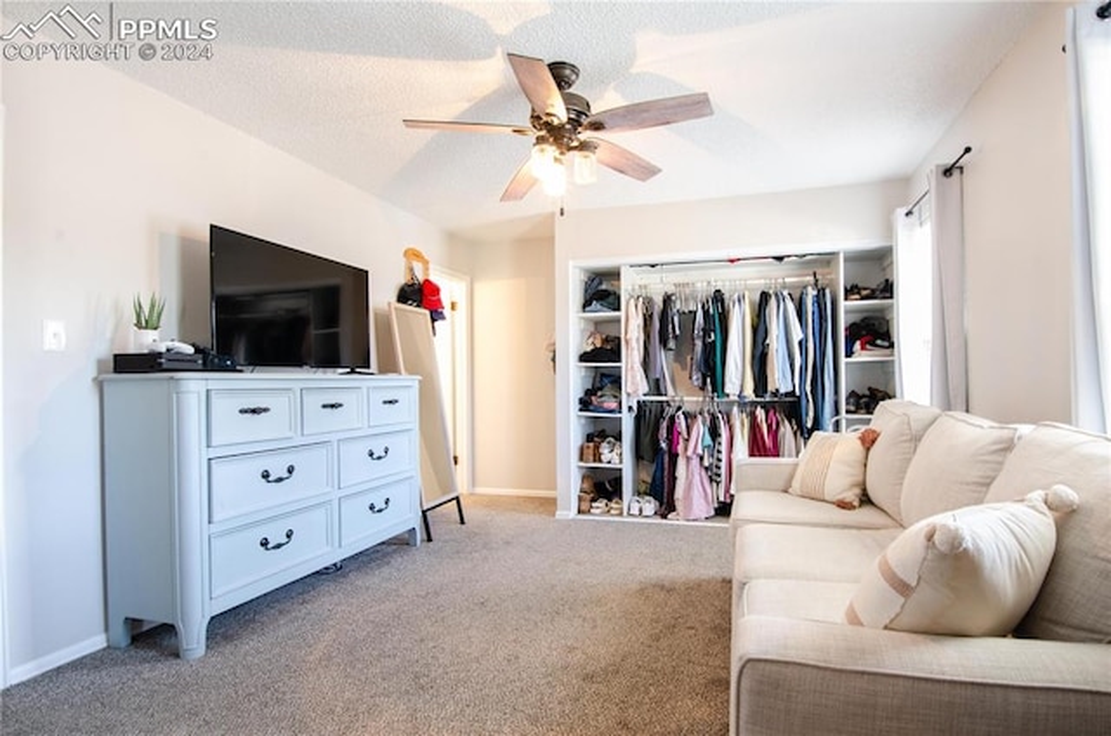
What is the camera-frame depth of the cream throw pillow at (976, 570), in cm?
89.6
